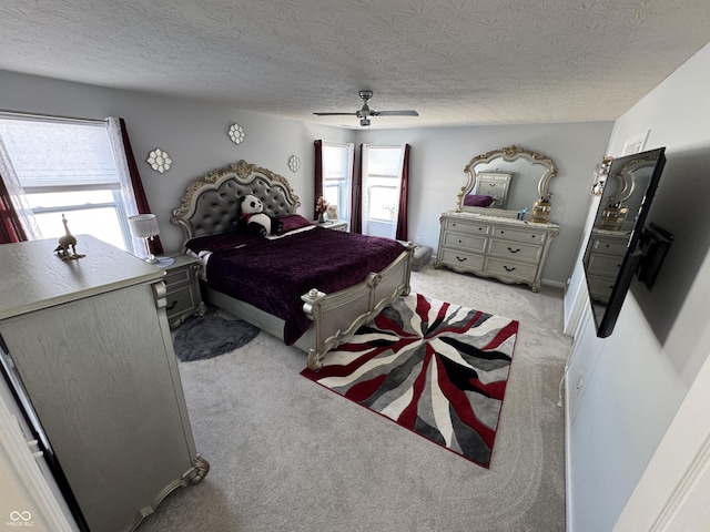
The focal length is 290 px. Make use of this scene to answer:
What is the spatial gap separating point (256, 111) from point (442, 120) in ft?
8.15

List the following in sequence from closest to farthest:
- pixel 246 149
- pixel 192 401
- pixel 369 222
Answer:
pixel 192 401, pixel 246 149, pixel 369 222

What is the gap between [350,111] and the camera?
345 cm

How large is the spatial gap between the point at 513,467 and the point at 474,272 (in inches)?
124

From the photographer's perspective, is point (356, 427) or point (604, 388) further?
point (356, 427)

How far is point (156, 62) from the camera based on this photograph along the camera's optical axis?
182 centimetres

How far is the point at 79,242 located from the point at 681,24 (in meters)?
2.95

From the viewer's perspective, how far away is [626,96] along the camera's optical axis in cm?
229

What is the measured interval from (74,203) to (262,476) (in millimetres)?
2857

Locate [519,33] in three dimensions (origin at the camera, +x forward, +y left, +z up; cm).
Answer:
(127, -73, 102)

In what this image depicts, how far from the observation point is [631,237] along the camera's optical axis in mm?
1091

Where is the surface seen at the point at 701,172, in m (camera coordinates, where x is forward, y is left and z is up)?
(1.06, -1.27, 0.34)

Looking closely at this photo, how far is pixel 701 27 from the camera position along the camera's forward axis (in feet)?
3.77

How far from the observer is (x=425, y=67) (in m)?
1.76

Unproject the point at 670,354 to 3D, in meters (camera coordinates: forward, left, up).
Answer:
(0.94, -1.02, -0.29)

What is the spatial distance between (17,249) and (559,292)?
5416 millimetres

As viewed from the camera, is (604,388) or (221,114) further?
(221,114)

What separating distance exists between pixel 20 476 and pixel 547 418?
264 cm

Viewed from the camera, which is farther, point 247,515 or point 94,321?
point 247,515

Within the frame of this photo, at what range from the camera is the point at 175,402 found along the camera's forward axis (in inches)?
56.3

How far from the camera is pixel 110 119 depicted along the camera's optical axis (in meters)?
2.64

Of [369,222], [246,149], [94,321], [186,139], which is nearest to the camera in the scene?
[94,321]

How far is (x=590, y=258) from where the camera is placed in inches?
68.1
